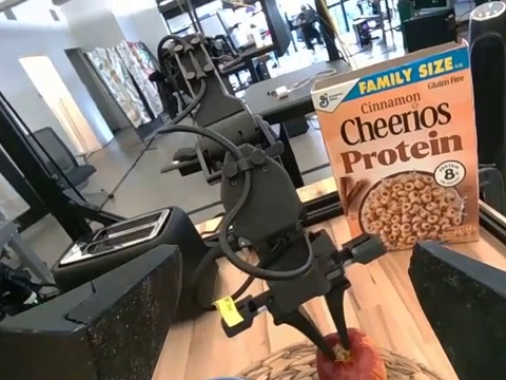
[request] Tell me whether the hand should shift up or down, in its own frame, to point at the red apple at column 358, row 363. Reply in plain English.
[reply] In the end effector's frame, pointing straight at the red apple at column 358, row 363 requires the gripper to move down.
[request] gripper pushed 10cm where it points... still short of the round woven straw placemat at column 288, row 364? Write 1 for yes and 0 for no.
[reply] 1
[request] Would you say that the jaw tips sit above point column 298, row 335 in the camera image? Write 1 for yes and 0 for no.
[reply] 1.
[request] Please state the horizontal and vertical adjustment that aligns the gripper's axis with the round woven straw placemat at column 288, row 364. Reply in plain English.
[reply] To center the round woven straw placemat at column 288, row 364 on the tool axis, the gripper moves 1.8cm to the right and 32.4cm down.
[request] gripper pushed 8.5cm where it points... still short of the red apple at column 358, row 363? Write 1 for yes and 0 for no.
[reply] 1
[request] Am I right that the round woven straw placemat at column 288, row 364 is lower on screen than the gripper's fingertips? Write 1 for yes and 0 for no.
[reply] 1.
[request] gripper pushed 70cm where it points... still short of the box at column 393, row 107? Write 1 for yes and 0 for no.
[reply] 0
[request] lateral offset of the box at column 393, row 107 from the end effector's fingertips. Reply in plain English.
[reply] Seen from the wrist camera, the box at column 393, row 107 is offset from the fingertips by 16.1cm to the right.
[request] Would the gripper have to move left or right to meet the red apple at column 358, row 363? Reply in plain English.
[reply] Measured against the claw, the red apple at column 358, row 363 lies right.
